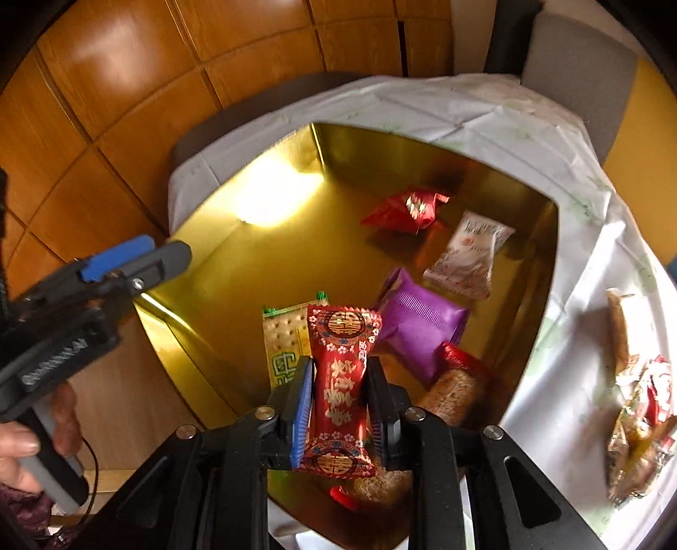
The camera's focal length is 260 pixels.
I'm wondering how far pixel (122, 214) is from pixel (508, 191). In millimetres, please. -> Around 954 millimetres.
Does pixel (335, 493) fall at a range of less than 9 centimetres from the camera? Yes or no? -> no
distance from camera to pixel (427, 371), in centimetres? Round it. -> About 14 centimetres.
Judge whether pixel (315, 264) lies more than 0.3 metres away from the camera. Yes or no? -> no
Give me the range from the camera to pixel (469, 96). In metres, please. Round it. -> Close to 0.35 metres.
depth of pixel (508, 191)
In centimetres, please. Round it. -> Approximately 17 centimetres.
